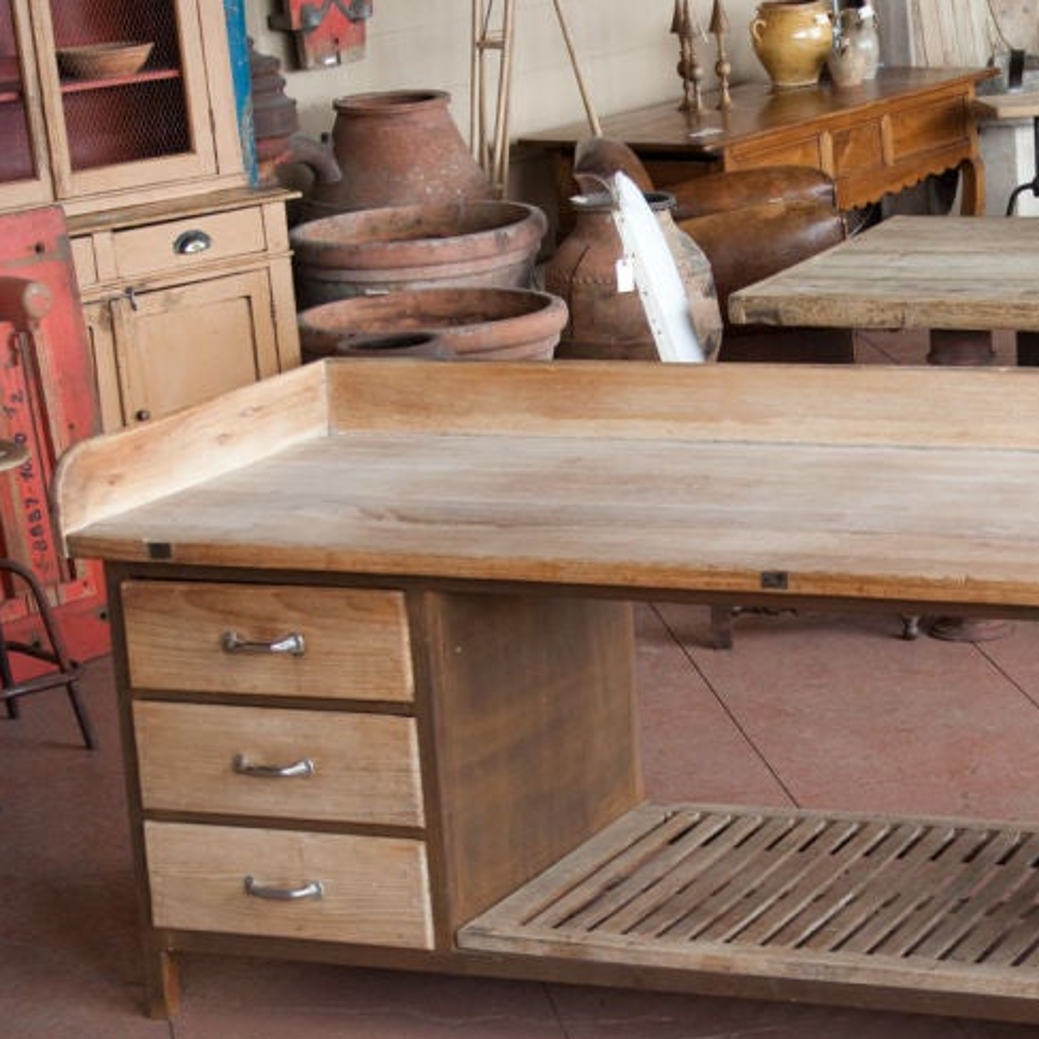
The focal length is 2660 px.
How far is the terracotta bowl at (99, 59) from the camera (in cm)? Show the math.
Edge pixels: (58, 66), (150, 56)
Physical size ≈ 20.4 cm
Size in pixels = sqrt((150 - 58)^2 + (66 - 56)^2) = 93 px
Distance from the camera = focal length * physical size / size in pixels = 2660 * 20.4 / 93 = 583.5 cm
